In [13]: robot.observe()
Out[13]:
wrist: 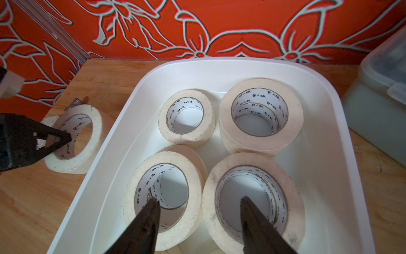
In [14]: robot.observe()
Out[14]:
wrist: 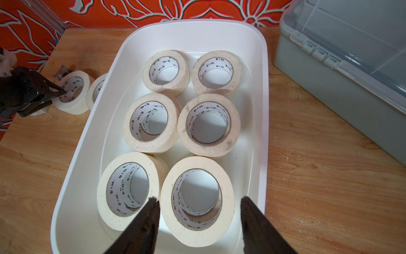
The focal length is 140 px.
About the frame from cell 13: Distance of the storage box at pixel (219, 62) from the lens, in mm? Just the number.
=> 269
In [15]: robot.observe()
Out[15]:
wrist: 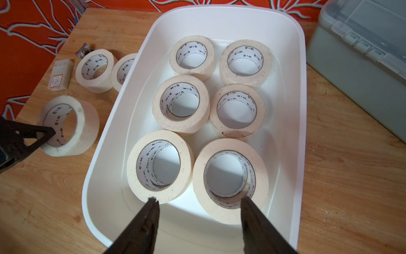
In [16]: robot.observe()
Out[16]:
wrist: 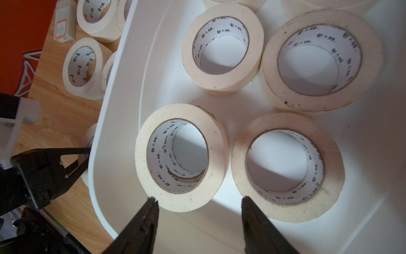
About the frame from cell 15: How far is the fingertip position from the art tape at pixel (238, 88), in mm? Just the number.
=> 265
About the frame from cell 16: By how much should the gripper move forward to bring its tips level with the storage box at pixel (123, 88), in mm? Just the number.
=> 142
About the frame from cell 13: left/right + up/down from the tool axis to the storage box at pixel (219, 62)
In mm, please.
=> right 37, up 64
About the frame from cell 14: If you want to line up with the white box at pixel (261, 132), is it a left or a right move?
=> right
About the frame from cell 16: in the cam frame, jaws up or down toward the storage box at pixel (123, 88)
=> up
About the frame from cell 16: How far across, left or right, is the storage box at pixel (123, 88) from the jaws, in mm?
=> left 110
